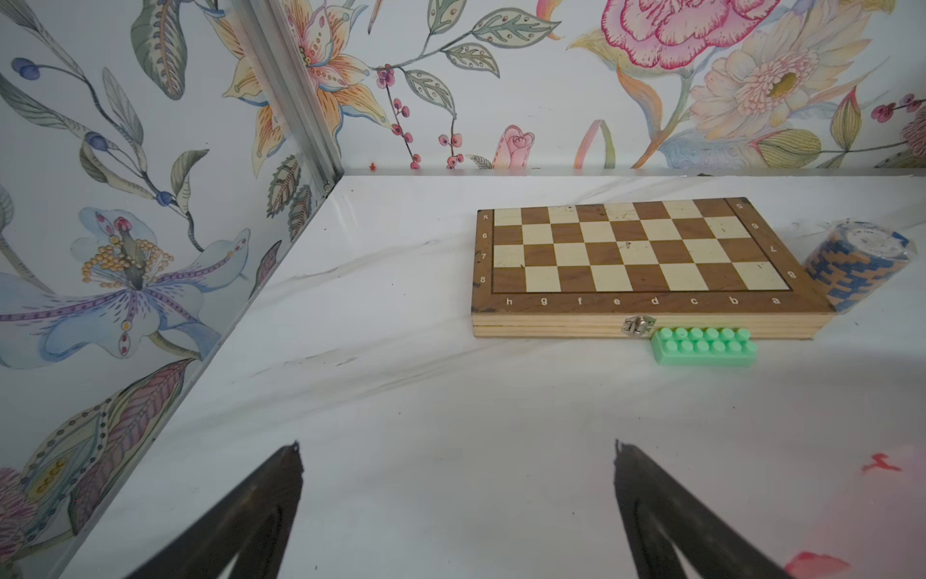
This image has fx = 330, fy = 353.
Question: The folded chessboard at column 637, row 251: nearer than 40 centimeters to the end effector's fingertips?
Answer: yep

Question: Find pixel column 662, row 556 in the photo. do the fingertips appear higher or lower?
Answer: The fingertips are higher in the photo.

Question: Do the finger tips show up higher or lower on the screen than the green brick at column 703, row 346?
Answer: The finger tips are lower in the picture.

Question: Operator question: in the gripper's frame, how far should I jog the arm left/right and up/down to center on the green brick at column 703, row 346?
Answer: The alignment correction needed for the green brick at column 703, row 346 in the gripper's frame is 16 centimeters to the right and 4 centimeters down.

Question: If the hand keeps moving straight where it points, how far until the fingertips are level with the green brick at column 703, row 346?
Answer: Ignoring sideways offset, the green brick at column 703, row 346 is ahead of the fingertips along the tool axis by 11 centimeters.

